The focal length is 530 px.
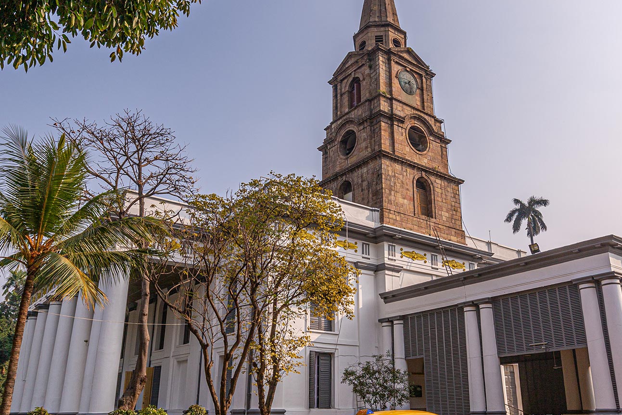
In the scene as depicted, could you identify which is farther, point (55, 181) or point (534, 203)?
point (534, 203)

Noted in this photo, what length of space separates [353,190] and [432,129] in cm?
739

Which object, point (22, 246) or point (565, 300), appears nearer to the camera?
point (22, 246)

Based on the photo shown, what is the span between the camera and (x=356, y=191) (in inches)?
1277

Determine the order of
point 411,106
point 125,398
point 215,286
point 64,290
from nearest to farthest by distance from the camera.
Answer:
point 64,290
point 125,398
point 215,286
point 411,106

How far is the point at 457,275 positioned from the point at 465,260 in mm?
9464

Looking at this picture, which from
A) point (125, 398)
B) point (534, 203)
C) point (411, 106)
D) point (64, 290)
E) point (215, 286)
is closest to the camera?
point (64, 290)

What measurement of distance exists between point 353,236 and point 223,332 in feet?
39.9

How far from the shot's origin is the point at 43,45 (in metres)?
7.16

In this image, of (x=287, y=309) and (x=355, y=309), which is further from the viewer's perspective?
(x=355, y=309)

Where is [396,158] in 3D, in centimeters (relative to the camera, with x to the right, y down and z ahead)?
(514, -291, 3188)

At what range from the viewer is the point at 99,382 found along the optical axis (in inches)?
802

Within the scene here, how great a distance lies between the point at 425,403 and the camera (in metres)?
24.2

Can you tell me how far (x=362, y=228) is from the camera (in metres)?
27.5

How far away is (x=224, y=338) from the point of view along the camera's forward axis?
673 inches

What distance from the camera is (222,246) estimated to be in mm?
17532

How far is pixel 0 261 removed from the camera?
45.0 feet

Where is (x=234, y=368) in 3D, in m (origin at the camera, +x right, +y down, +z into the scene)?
(-3.09, 6.48, 21.13)

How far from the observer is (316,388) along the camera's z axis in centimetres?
2383

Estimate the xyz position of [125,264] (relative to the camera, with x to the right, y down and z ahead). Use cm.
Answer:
(-526, 162, 1510)

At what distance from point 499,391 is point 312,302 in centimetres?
823

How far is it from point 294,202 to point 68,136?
7.69 metres

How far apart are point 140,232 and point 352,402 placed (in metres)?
14.7
